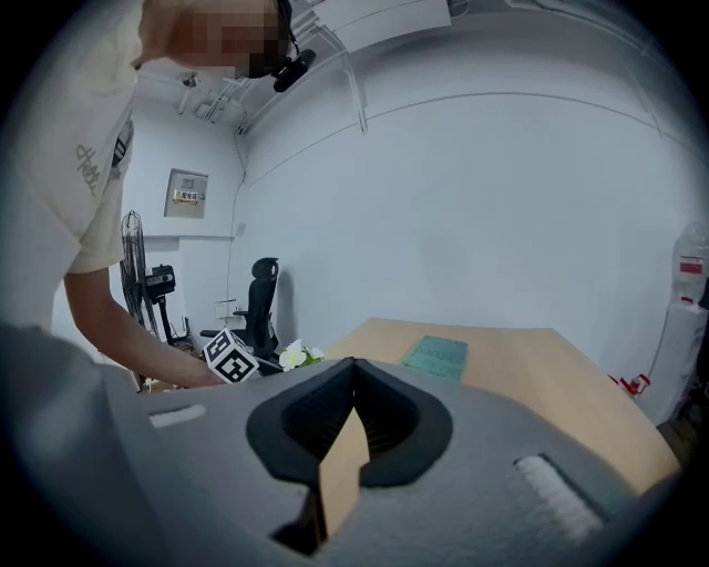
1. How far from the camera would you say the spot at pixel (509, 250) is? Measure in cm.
63.4 cm.
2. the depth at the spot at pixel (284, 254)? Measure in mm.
1405 mm.
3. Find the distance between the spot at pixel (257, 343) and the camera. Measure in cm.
111.2 cm.
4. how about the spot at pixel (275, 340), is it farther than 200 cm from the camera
No.
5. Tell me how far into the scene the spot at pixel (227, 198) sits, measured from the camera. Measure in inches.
63.7 in.
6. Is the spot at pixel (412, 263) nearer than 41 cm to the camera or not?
No.
